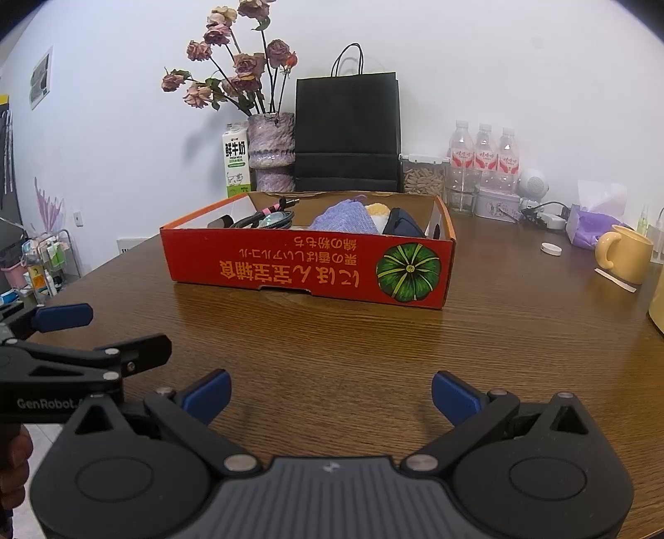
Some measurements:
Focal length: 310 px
The depth of the spot at 401,412 is 18.6 centimetres.
The estimated depth of the spot at 374,171 from the camera is 67.6 centimetres.
The distance from the camera to the spot at 377,510 is 4.3 centimetres.
The estimated depth of the spot at 110,359 from the camera is 11.4 centimetres.
Weighing the spot at 157,364 against the spot at 467,434 for camera distance, the nearer is the spot at 467,434.
The depth of the spot at 113,389 is 9.4 centimetres.
The estimated distance from the spot at 467,434 to the spot at 110,359 is 14.5 centimetres.
